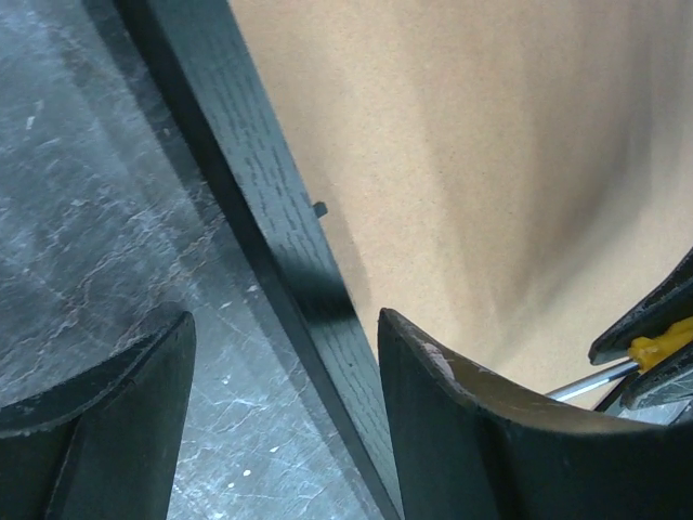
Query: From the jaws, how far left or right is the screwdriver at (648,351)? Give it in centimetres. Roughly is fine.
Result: For the screwdriver at (648,351): 14cm right.
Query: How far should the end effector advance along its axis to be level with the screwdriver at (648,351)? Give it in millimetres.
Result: 6mm ahead.
